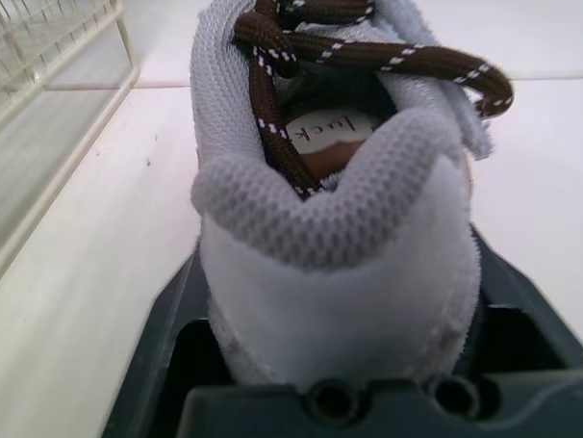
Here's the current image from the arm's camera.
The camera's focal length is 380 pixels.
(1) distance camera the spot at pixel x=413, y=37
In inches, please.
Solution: Roughly 2.9 in.
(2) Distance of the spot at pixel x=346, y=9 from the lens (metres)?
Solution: Depth: 0.073 m.
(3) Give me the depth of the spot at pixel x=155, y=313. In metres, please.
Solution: 0.065 m, roughly.
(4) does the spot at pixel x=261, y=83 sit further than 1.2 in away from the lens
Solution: Yes
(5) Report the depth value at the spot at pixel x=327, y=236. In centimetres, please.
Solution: Roughly 5.2 cm.
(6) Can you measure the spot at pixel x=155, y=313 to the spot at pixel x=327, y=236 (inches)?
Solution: 1.4 in or so.
